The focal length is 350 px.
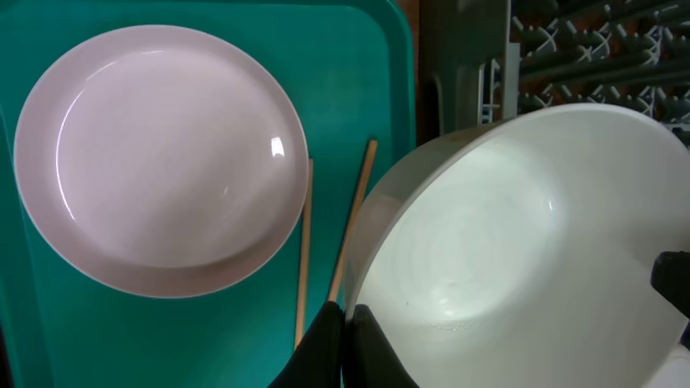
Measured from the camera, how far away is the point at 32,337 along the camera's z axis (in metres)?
0.249

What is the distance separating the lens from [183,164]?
10.01 inches

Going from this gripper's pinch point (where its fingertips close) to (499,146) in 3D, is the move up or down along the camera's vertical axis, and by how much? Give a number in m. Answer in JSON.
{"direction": "up", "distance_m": 0.050}

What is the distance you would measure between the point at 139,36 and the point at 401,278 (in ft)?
0.745

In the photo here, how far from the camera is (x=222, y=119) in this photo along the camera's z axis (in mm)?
255

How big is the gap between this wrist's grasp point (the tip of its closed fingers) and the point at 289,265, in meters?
0.197

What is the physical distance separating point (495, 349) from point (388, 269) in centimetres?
5.9

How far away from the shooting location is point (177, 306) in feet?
0.892

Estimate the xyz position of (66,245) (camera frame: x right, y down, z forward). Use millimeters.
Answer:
(-189, 34, 234)

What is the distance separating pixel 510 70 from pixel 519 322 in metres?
0.135

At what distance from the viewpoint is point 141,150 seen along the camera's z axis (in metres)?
0.247

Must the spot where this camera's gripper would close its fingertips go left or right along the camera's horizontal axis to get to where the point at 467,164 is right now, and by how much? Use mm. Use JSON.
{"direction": "right", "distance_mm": 43}

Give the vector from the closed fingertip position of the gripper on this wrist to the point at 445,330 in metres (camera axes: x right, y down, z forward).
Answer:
(0.042, 0.022, 0.048)

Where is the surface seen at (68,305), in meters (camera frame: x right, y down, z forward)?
(-0.205, 0.082, 0.256)

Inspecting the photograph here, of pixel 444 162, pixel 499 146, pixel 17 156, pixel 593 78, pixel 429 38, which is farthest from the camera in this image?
pixel 593 78

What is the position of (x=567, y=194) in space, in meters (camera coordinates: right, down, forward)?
(0.082, 0.000, 0.128)

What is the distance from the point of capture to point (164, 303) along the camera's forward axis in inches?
10.62

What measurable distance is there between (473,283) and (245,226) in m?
0.181

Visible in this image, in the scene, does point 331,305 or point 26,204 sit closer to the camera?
point 331,305

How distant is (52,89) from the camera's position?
8.67 inches

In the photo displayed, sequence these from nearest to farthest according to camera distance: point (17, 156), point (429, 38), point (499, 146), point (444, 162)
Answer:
point (444, 162) → point (499, 146) → point (17, 156) → point (429, 38)

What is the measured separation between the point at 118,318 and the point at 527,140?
0.299 m

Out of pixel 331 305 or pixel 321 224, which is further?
pixel 321 224

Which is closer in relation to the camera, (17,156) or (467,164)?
(467,164)

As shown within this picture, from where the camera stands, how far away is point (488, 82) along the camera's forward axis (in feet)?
0.754

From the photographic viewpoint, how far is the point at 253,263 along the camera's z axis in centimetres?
26.2

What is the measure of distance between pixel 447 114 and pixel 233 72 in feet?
0.513
